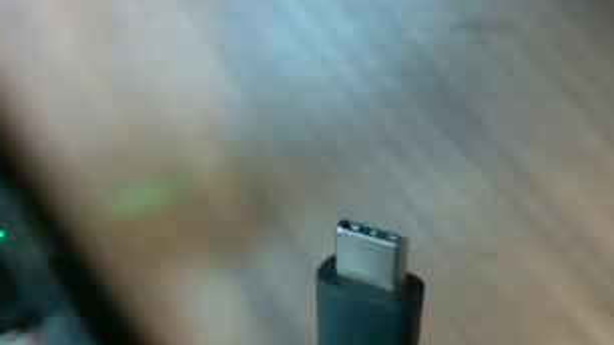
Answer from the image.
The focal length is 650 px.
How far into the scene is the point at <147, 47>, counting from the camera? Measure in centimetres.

Around 22.5 centimetres

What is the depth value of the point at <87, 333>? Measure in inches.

Around 11.7 inches

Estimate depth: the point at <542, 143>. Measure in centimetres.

Around 13.1 centimetres

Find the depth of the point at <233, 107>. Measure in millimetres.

Around 201 millimetres

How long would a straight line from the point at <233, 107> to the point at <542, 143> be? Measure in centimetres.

Around 10.0 centimetres

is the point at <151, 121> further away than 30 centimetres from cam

No

